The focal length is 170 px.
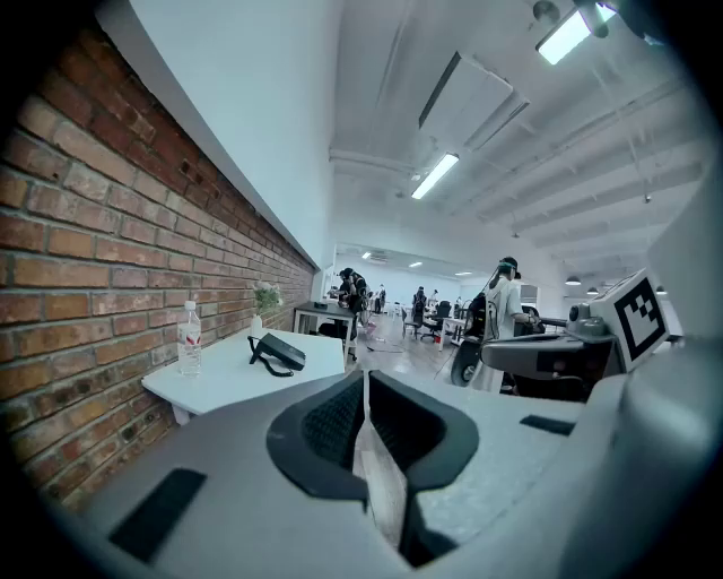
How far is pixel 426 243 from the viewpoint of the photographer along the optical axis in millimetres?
3811

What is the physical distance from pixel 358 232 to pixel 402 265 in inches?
67.84

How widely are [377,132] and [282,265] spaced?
6.633ft

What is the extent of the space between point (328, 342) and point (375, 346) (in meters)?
2.632

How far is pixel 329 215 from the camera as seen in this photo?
3.115m

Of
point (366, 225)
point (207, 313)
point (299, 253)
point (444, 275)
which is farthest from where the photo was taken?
point (444, 275)

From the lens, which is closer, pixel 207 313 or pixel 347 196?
pixel 207 313

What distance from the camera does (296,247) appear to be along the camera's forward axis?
162.4cm

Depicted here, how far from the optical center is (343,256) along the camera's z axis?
4713mm

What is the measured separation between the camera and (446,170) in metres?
1.932

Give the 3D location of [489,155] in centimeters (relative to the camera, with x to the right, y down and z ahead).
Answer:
(184.8, -194.9, 178.2)

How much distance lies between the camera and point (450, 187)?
2829 mm

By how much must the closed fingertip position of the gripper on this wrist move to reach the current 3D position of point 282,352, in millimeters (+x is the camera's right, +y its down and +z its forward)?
(-309, 186, 475)

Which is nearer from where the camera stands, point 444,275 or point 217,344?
point 217,344

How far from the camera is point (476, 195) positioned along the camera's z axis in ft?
9.323

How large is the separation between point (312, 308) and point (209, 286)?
6.237 feet

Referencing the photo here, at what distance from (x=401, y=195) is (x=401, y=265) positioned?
84.69 inches

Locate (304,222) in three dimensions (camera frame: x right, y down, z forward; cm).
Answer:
(-55.1, -62.0, 149.5)

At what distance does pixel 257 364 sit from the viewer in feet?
1.826

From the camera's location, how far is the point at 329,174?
222.5cm

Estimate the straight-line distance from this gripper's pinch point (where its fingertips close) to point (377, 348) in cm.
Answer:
340.3

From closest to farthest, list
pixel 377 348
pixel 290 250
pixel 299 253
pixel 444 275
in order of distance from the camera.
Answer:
pixel 290 250 < pixel 299 253 < pixel 377 348 < pixel 444 275

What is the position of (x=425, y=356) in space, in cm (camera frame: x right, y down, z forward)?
(123.3, 136.5, 316.8)

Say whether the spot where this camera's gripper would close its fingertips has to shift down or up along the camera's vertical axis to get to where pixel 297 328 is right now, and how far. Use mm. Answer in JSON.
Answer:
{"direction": "down", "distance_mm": 493}

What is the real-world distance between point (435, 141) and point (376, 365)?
323.2 centimetres

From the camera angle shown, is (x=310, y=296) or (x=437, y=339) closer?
(x=310, y=296)

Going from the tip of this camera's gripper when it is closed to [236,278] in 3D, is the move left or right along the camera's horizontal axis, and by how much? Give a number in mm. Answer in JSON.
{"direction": "left", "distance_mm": 676}
